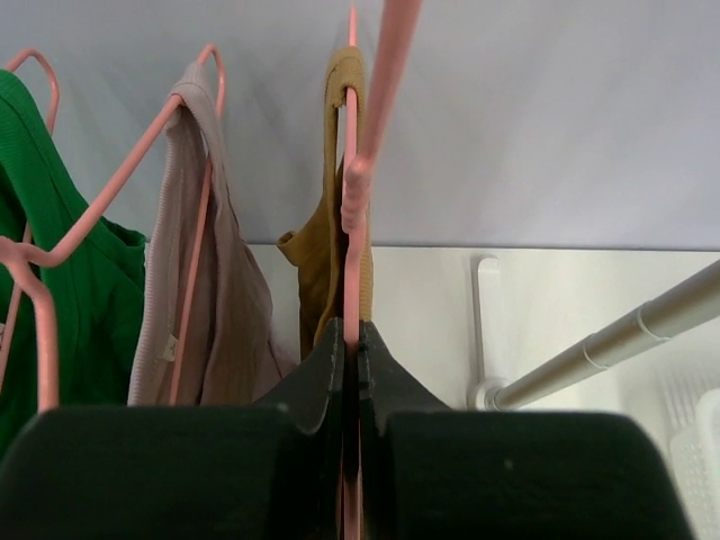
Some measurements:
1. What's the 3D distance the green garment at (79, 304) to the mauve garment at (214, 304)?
That's roughly 8.0 cm.
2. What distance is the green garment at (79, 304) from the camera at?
About 26.7 cm.
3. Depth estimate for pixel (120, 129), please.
39.0 cm.
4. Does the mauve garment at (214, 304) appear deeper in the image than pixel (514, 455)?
Yes
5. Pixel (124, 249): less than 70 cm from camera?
Yes
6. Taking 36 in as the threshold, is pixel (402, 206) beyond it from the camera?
No
